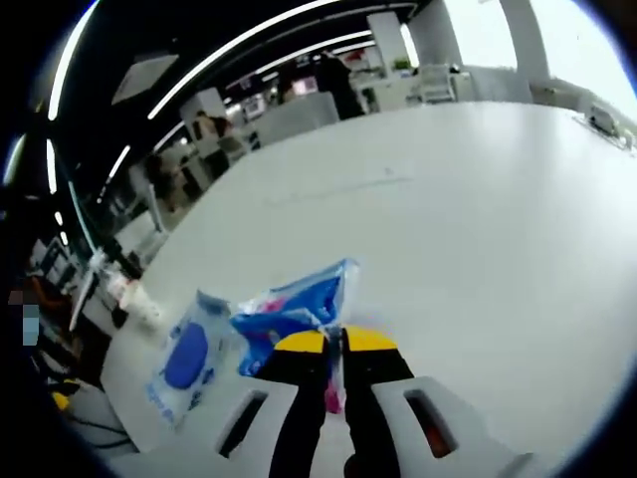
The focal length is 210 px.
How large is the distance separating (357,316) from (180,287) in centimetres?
35.4

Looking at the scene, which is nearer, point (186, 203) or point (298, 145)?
point (298, 145)

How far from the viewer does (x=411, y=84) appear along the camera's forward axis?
2.362 meters

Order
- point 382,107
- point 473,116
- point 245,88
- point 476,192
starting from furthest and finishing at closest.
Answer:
point 245,88, point 382,107, point 473,116, point 476,192

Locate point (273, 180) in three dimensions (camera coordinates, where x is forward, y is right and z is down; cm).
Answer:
(55.2, -15.2, -14.4)

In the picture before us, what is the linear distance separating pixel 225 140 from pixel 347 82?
1.808 meters

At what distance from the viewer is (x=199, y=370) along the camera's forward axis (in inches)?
7.13

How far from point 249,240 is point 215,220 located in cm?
21.0

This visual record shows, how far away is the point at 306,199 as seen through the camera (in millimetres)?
403

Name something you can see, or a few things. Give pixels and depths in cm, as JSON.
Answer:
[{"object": "blue pack", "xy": [189, 358], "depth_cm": 19.5}]

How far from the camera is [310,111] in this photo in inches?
36.24

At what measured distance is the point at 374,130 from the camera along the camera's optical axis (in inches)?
23.75

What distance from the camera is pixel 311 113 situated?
3.031 ft

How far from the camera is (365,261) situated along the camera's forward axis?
24.5 centimetres

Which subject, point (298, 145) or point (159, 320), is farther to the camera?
point (298, 145)

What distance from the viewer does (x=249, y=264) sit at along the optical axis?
31.5cm

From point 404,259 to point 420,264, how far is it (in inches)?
0.79

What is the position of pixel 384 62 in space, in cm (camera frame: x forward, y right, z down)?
(367.9, 132.8, -407.5)
